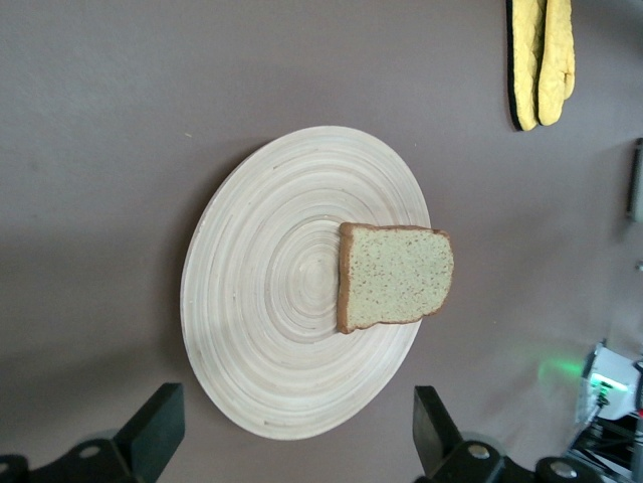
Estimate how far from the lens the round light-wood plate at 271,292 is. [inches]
~14 in.
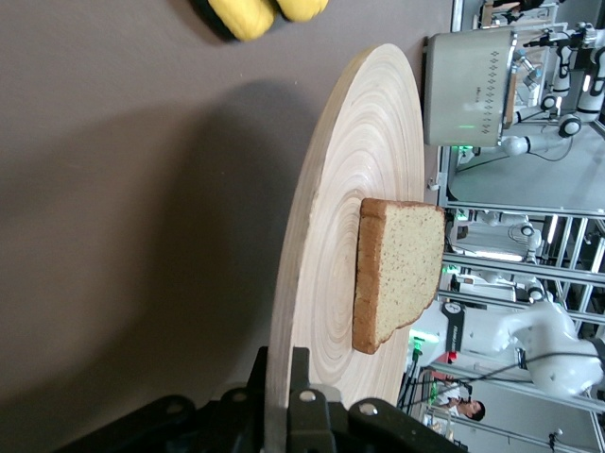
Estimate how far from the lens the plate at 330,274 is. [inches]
~9 in.
